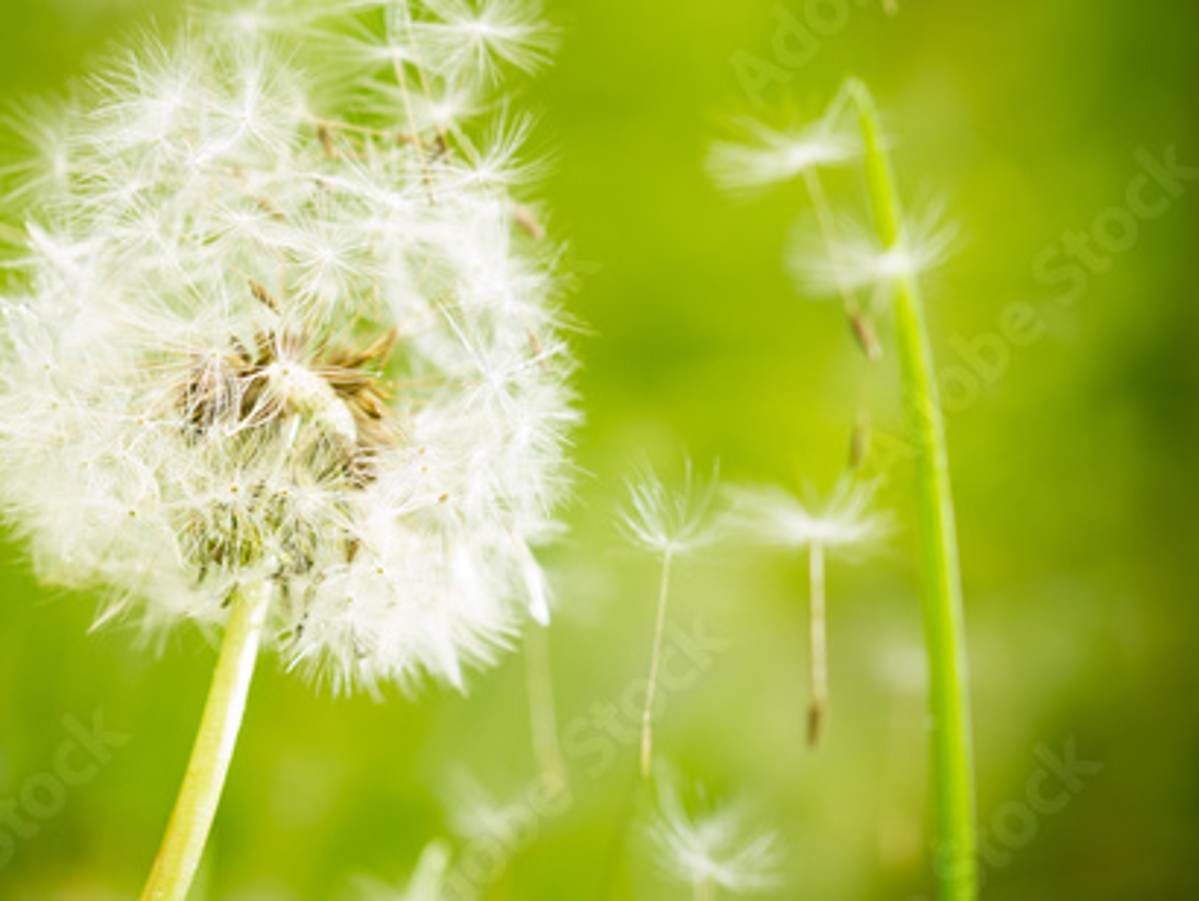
What is the direct line distance between the white dandelion puffball at (290, 323) and the floating dandelion seed at (668, 542)?
24mm
Where along the depth axis is the floating dandelion seed at (668, 542), counting from the camera?
79mm
In this picture, how far from the camera is the point at (1177, 650)?
104mm
